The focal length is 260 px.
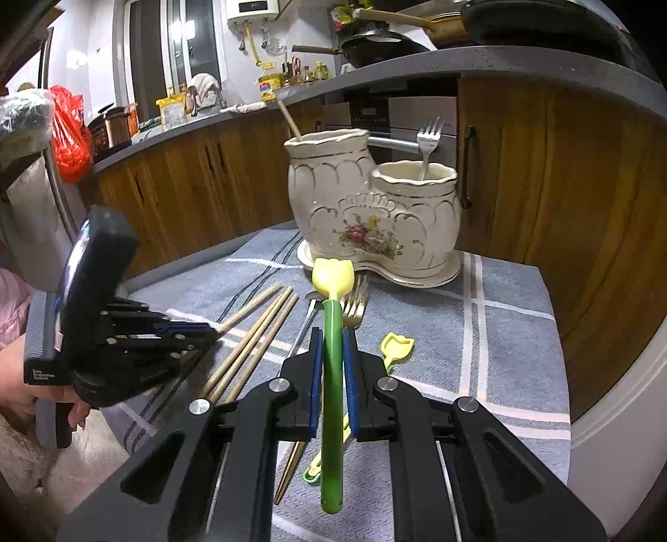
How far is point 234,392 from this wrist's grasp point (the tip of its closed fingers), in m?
0.11

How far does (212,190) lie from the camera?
1.18m

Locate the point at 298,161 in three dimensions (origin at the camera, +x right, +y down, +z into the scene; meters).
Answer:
(-0.030, -0.104, 0.220)

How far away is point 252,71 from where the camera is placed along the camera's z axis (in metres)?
1.28

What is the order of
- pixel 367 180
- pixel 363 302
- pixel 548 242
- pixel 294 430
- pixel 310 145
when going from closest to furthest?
pixel 294 430 < pixel 310 145 < pixel 367 180 < pixel 363 302 < pixel 548 242

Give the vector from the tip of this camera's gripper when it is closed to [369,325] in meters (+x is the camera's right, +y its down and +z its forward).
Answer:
(0.034, 0.011, 0.102)

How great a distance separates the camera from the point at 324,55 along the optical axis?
4.022ft

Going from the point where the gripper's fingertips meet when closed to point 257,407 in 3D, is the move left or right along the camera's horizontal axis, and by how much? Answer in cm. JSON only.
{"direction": "left", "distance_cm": 2.3}

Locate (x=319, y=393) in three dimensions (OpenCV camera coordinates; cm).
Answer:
(-0.4, 4.0, 8.0)

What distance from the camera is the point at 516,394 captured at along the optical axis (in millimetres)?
143

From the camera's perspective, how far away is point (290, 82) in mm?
1278

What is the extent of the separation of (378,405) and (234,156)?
4.400ft

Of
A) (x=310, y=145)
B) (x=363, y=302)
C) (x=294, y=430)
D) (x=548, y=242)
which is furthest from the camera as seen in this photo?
(x=548, y=242)

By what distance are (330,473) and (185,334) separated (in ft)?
0.55

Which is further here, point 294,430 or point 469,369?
point 469,369

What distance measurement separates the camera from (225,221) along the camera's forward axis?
4.254 ft

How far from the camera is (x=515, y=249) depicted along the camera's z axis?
1.128 feet

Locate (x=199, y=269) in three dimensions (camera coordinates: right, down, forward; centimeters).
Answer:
(-74.5, -2.2, 132.5)

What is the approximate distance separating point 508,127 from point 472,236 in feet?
0.72

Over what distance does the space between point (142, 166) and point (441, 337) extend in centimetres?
138.9

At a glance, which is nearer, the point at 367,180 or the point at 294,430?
the point at 294,430

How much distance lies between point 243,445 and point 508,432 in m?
0.07

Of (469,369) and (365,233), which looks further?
(365,233)

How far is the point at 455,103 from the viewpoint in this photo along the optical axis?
1.092 ft

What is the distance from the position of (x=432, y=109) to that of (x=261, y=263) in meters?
0.42

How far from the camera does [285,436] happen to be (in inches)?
2.60

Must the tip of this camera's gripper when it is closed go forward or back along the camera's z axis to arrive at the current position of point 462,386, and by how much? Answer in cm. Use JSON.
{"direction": "forward", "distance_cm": 3.4}
